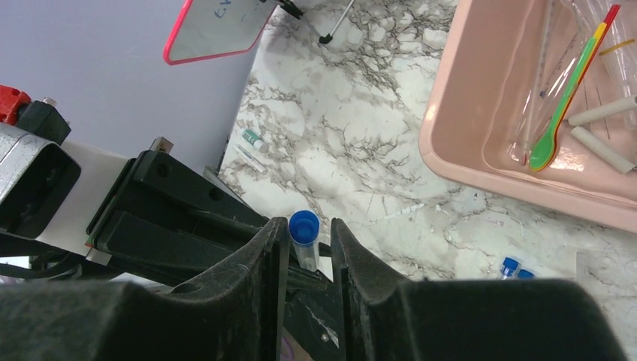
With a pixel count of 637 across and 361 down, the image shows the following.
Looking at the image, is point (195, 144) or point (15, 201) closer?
point (15, 201)

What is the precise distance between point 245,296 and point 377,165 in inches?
15.77

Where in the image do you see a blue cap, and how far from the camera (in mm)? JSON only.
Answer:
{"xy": [304, 226], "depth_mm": 143}

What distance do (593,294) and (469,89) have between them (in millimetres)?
216

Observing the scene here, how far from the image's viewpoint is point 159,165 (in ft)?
0.60

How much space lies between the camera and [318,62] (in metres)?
0.55

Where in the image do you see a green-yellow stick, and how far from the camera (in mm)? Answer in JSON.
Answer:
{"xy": [572, 83], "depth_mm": 279}

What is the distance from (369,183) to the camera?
460 millimetres

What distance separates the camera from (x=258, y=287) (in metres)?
0.08

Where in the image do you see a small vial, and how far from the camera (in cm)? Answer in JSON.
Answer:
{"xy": [254, 140], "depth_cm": 63.4}

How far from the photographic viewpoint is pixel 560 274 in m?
0.31

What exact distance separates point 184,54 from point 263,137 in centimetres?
25.4

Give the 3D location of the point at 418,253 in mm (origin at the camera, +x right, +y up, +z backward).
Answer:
(121, -88, -403)

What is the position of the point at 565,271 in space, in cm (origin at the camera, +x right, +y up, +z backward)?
(23.0, -8.4, -30.3)

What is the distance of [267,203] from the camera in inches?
24.03

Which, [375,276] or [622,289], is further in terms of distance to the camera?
[622,289]

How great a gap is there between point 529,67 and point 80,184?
37.6 centimetres

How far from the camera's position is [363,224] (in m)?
0.46

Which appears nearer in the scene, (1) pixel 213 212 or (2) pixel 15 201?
(2) pixel 15 201

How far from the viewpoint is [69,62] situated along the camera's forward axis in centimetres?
52.5
